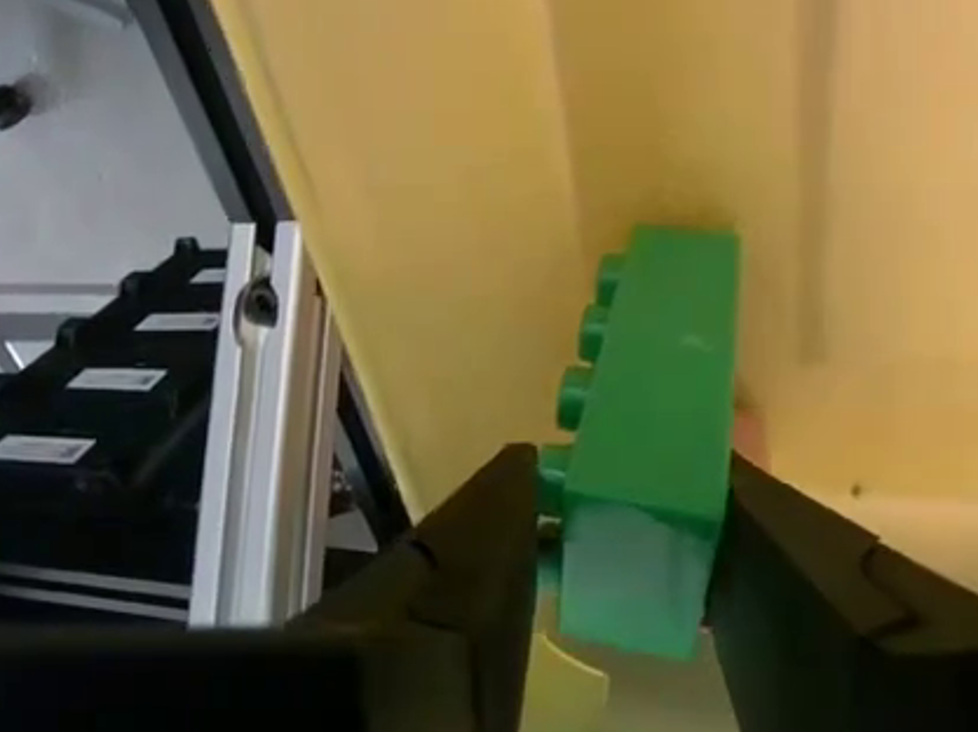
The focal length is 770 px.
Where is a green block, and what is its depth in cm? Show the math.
Position in the image: (636, 482)
Edge pixels: (574, 435), (729, 446)
Size in the image = √((729 - 574)² + (446 - 435)²) = 155 px
Physical size ≈ 1.9 cm
Depth = focal length × physical size / size in the image = 770 × 1.9 / 155 = 9.4 cm
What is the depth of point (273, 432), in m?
0.16
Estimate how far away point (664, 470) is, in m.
0.09
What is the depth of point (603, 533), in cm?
9.0
